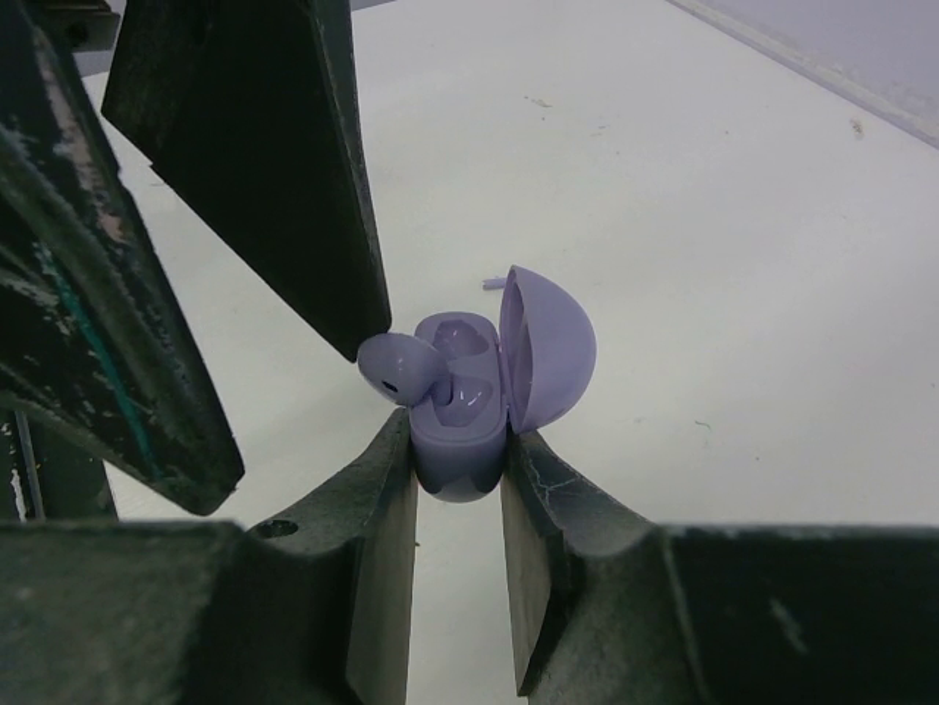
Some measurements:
how far is the earbud at pixel [402, 366] from the lid at pixel [546, 331] in real life
Use millimetres. 30 mm
To pick up the earbud, how wide is it across? Use millimetres. 19 mm
How far does the camera sit from the lilac charging case? Use millimetres. 116 mm
